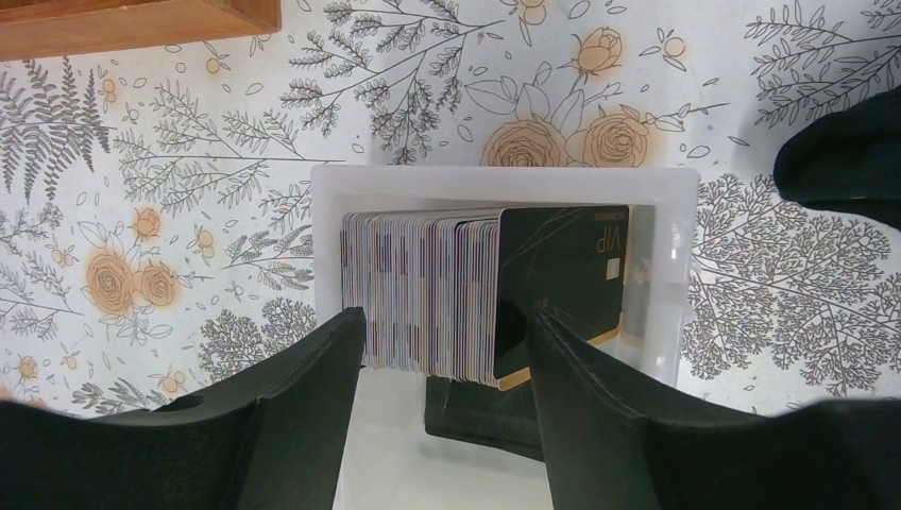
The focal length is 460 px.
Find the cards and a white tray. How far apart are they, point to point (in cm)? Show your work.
Cards: pixel (425, 292), depth ≈ 14.8 cm
White tray: pixel (499, 183), depth ≈ 13.8 cm
Offset in the image plane ≈ 4.1 cm
Depth offset = 14.8 - 13.8 = 1.0 cm
Total distance = sqrt(offset in the image plane^2 + depth offset^2) = sqrt(4.1^2 + 1.0^2) = 4.2 cm
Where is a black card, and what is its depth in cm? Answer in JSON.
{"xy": [563, 267], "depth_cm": 15.3}
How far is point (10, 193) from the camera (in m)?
0.311
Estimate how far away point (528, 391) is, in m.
0.224
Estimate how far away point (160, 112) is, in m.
0.263
